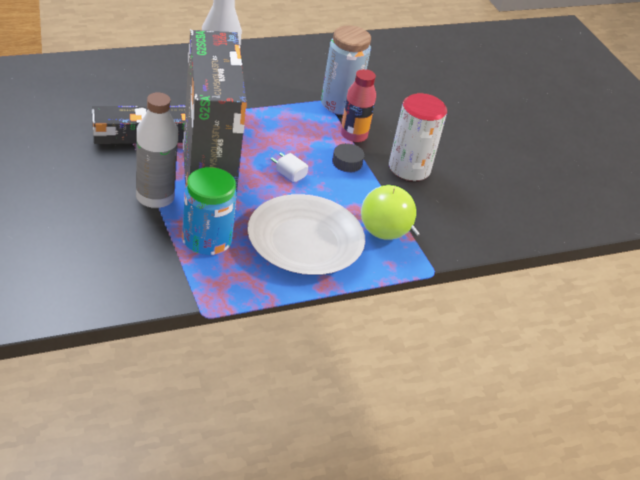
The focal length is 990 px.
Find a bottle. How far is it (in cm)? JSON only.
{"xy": [359, 107], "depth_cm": 153.5}
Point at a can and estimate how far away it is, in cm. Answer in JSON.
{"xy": [417, 136], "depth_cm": 146.7}
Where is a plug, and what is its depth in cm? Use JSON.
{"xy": [291, 167], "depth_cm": 147.1}
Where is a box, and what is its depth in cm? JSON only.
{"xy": [214, 103], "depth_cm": 125.6}
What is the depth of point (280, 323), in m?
2.432
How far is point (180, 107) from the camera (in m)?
1.518
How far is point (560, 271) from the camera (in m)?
2.716
